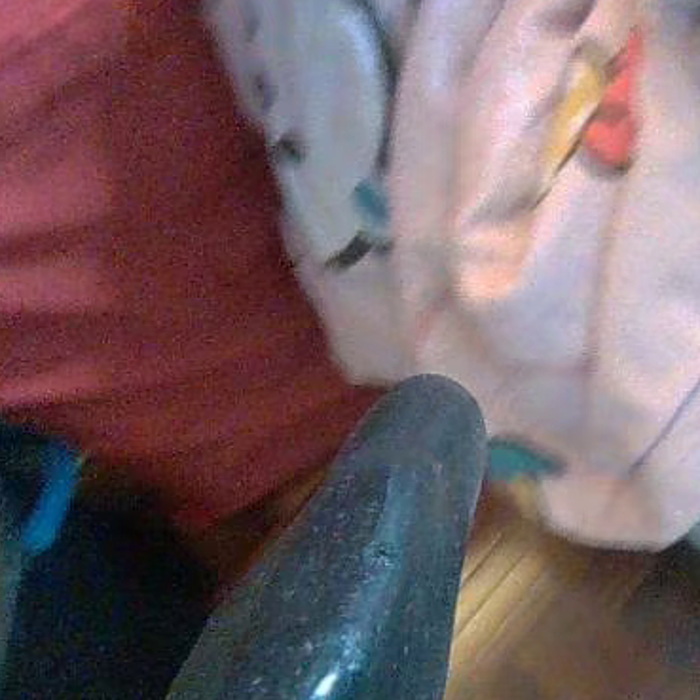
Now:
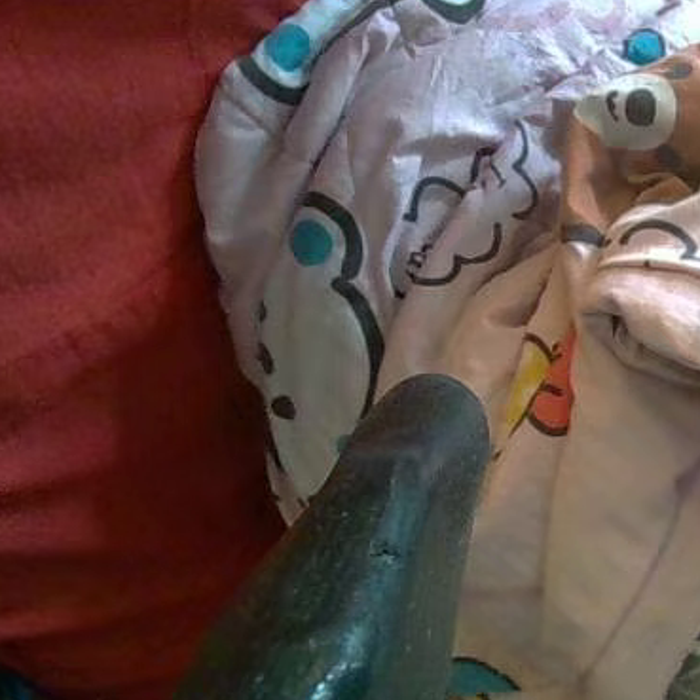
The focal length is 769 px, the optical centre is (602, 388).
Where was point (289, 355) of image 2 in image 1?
[287, 82]
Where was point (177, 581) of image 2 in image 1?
[201, 349]
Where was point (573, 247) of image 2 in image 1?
out of view
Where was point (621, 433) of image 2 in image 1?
[696, 173]
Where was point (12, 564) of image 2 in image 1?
[14, 324]
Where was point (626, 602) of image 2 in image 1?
[692, 383]
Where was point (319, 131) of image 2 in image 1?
out of view
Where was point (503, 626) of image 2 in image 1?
[547, 406]
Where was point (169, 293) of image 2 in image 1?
out of view
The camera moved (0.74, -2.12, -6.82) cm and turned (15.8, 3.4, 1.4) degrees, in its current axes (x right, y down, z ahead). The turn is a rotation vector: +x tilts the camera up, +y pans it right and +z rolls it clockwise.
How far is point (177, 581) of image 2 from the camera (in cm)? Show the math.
Match in image 1: (201, 349)
Lens distortion: small
Corrected for the turn = (201, 349) rotated by (-15.8, -3.4, -1.4) degrees = (131, 578)
Disparity in x = 131 - 177 = -46 px
Pixels from centre = 131 - 602 = -471 px
Depth = (focal length × move right - pixels from centre × move ahead) / disparity = (769 × 0.74 - (-471) × (-6.82)) / (-46) = (569.06 - 3212.22) / (-46) = -2643.16 / (-46) = 57.5 cm
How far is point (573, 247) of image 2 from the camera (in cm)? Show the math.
Match in image 1: out of view, so can't triangulate
Depth by eye ≈ 37.8 cm
